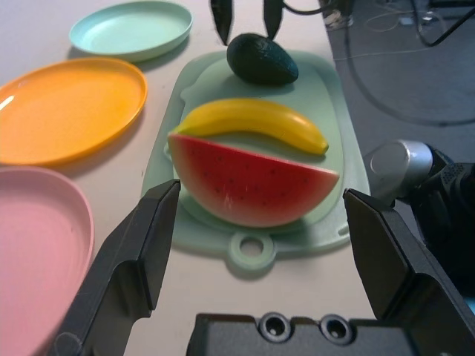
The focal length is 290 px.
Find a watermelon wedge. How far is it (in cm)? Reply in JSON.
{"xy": [248, 188], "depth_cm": 22.4}
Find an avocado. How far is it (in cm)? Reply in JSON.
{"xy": [257, 59], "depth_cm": 37.1}
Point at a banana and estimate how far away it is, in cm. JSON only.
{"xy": [268, 118], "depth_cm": 31.2}
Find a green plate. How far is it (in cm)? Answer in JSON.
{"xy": [137, 31], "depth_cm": 50.4}
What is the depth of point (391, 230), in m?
0.091
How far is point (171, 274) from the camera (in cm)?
23.6
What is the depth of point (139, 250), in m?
0.081
